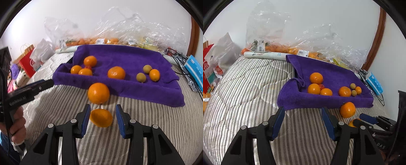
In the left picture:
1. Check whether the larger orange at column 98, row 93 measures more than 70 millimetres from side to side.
No.
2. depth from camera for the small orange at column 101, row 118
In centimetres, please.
Estimated at 11.5 centimetres.
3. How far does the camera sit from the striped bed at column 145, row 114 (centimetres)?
Approximately 13.4 centimetres.
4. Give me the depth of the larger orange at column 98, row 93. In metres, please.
Approximately 0.137 metres.
